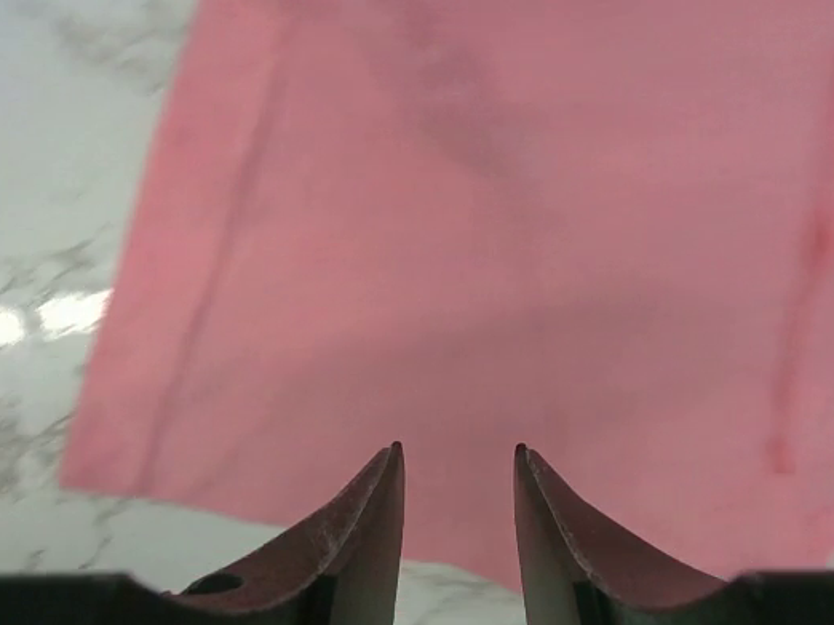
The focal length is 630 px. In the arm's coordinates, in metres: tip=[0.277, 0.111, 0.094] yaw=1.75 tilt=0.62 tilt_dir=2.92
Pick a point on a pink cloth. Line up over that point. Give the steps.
Pink cloth: at (515, 238)
Going straight down, the gripper lands at: (398, 379)
Offset right in the image ≈ 0.042 m
Offset up in the image ≈ 0.047 m
Image right, in the arm's axes = (cos(yaw), sin(yaw)) = (cos(1.75), sin(1.75)) = (-0.178, 0.984)
Image up, in the arm's axes = (-sin(yaw), cos(yaw)) = (-0.984, -0.178)
Move = offset right × image right + offset up × image up = 0.042 × (-0.178, 0.984) + 0.047 × (-0.984, -0.178) = (-0.054, 0.033) m
New position = tip + move = (0.277, 0.111) + (-0.054, 0.033) = (0.223, 0.144) m
Distance to move = √((-0.054)² + 0.033²) = 0.063 m
Lined up to begin with (within 0.02 m)? 0.063 ≥ 0.02, so no
